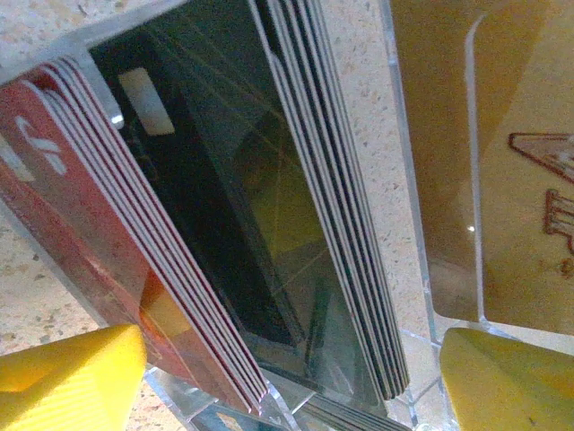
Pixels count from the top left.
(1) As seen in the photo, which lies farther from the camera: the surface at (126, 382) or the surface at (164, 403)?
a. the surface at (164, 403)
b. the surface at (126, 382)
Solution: a
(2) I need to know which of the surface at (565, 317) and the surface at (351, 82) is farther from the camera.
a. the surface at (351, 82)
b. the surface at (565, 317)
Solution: a
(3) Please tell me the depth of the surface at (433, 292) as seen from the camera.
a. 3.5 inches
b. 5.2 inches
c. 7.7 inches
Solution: a
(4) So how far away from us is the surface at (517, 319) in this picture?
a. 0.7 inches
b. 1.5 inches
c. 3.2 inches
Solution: c
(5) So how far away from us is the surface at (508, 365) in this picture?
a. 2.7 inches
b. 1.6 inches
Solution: a
